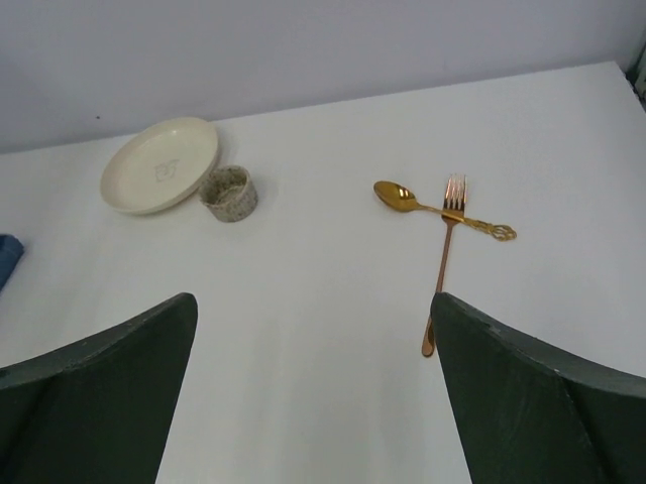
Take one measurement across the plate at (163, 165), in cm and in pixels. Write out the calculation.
Physical span: about 19.7 cm
Edge pixels: (107, 202), (215, 130)
Apparent span = sqrt((215 - 107)^2 + (202 - 130)^2) = 130 px
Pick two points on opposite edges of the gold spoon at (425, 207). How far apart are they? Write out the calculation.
Physical span: about 15.8 cm
Edge pixels: (374, 188), (510, 239)
Apparent span = sqrt((510 - 374)^2 + (239 - 188)^2) = 145 px
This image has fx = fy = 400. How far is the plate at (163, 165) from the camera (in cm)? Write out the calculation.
Depth = focal length * physical span / apparent span = 400 * 19.7 / 130 = 60.6 cm
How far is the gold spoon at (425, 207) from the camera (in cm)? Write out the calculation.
Depth = focal length * physical span / apparent span = 400 * 15.8 / 145 = 43.6 cm
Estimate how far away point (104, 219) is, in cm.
59.0
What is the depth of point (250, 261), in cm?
47.8
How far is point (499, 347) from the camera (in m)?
0.095
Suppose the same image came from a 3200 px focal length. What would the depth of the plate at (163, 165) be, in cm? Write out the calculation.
Depth = focal length * physical span / apparent span = 3200 * 19.7 / 130 = 484.9 cm
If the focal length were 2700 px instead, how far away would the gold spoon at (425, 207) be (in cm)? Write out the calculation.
Depth = focal length * physical span / apparent span = 2700 * 15.8 / 145 = 294.2 cm
